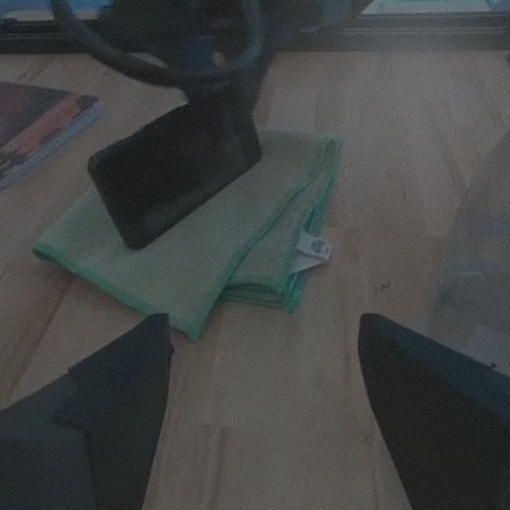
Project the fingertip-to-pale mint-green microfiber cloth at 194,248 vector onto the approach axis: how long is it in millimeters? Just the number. 219
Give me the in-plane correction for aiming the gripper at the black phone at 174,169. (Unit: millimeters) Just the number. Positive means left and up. (49, 3)
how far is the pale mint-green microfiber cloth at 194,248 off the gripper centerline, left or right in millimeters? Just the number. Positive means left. 35
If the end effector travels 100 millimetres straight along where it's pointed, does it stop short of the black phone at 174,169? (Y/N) Y
